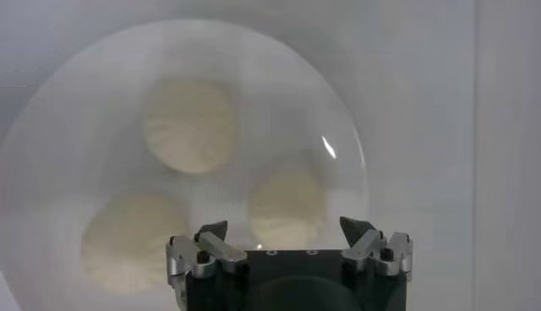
Can you tell how far the surface at x=168, y=53 is from the camera? No need to be exact. Spell it out.
twenty-four centimetres
Please compare the surface at x=478, y=133 and the surface at x=269, y=200 and say which is nearer to the camera.
the surface at x=269, y=200
What's the depth of the surface at x=142, y=35 in this frame? No need to be exact. Spell it out.
twenty-three centimetres
How far from the camera would you say the surface at x=492, y=107 is? No need to be exact. Spell it out.
thirty-seven centimetres
Tell me if the surface at x=344, y=270 is farther away than the surface at x=472, y=123.
no
I need the actual distance from the surface at x=269, y=200 to the surface at x=472, y=123, not the on-screen one. No need to be exact. Spell it out.
twenty-nine centimetres
